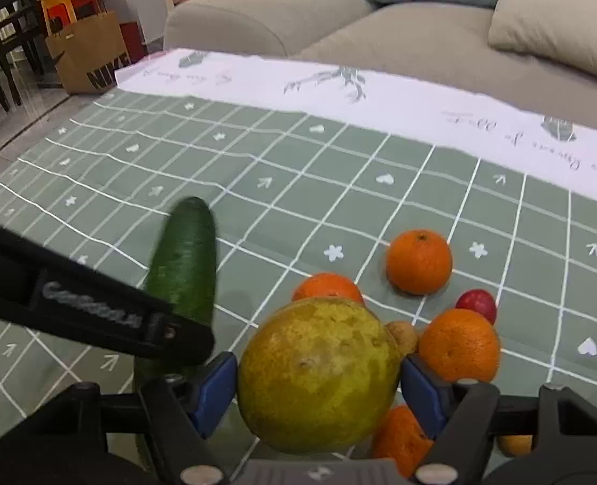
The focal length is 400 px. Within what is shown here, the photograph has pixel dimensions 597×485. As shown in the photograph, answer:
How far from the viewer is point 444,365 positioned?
0.613ft

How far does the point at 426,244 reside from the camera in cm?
24.1

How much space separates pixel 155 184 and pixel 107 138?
159 millimetres

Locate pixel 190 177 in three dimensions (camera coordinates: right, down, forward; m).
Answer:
(-0.104, -0.063, 0.373)

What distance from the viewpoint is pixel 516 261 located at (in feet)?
0.868

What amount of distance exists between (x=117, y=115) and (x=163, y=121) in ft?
0.342

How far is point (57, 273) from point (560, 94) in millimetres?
593

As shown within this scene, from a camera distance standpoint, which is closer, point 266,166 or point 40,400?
point 40,400

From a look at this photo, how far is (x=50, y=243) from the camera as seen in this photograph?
337 millimetres

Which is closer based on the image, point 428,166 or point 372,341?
point 372,341

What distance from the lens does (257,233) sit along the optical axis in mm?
311

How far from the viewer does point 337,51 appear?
1.938ft

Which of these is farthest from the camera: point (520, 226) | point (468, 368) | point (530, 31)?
point (530, 31)

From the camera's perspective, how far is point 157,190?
366 mm

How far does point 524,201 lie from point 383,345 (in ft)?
0.846

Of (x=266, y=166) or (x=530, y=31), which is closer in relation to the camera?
(x=266, y=166)

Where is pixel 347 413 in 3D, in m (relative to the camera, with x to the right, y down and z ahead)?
(0.014, 0.051, 0.112)

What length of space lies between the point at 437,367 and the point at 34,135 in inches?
80.67

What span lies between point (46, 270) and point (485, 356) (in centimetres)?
19.1

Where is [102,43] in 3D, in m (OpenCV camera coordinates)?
(-0.930, -0.942, 1.553)

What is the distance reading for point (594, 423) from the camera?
60mm

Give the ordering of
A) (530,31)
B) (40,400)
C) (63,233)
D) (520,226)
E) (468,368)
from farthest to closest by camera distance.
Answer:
1. (530,31)
2. (63,233)
3. (520,226)
4. (40,400)
5. (468,368)

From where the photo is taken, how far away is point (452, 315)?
0.199 meters
